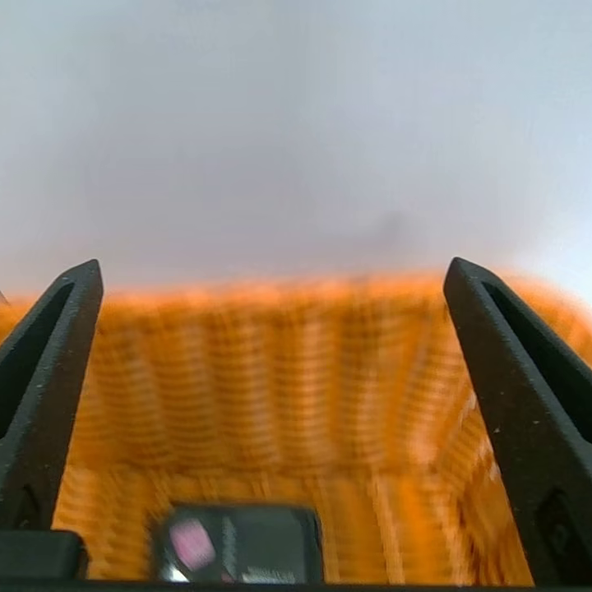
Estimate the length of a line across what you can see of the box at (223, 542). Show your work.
Actual size ≈ 4.3 cm
Edge pixels: (152, 542), (320, 544)
Size in the image = √((320 - 152)² + (544 - 542)²) = 168 px
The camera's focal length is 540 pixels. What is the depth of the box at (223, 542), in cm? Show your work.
Distance from the camera = focal length · actual size / size in the image = 540 · 4.3 / 168 = 13.8 cm
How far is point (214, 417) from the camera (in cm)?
22.8
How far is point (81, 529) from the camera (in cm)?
23.2
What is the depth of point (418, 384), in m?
0.208
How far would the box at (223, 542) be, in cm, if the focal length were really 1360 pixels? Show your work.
Distance from the camera = focal length · actual size / size in the image = 1360 · 4.3 / 168 = 34.8 cm
